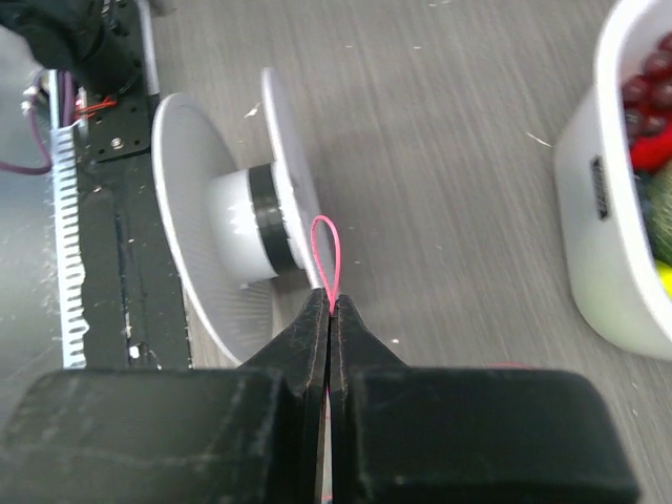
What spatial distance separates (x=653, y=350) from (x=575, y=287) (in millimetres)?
73

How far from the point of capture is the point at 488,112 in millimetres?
411

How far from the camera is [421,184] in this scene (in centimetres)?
40.2

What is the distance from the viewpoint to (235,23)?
0.465 m

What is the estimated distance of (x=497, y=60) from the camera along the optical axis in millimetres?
422

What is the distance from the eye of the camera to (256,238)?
267 millimetres

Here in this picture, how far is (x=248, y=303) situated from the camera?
0.298 meters

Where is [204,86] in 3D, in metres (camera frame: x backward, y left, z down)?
(-0.451, 0.147, -0.182)

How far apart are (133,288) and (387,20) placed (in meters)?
0.389

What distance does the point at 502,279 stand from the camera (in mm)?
374

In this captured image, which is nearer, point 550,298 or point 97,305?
point 550,298

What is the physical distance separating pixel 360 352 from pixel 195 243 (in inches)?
6.59

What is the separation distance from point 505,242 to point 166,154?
299 millimetres

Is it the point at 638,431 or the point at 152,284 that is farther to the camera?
the point at 152,284

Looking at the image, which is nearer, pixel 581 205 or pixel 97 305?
pixel 581 205

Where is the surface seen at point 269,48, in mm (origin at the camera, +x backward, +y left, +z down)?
(-453, 76, -225)

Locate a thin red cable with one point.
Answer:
(326, 247)

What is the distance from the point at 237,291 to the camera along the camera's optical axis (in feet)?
0.932
